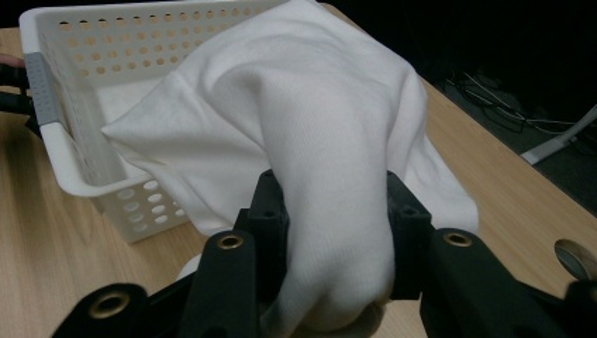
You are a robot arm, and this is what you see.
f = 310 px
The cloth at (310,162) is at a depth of 7.8 cm.
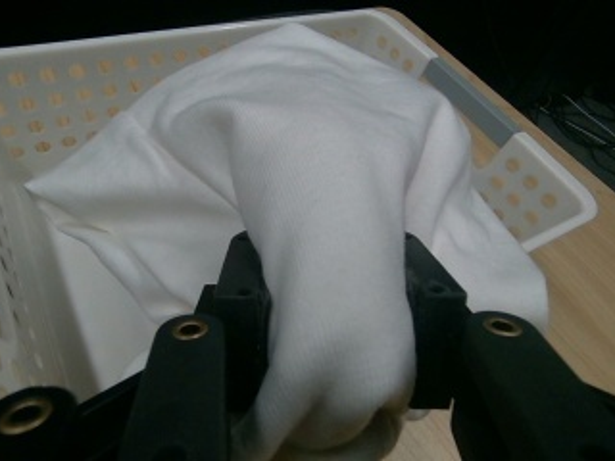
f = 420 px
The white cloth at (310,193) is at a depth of 7.9 cm.
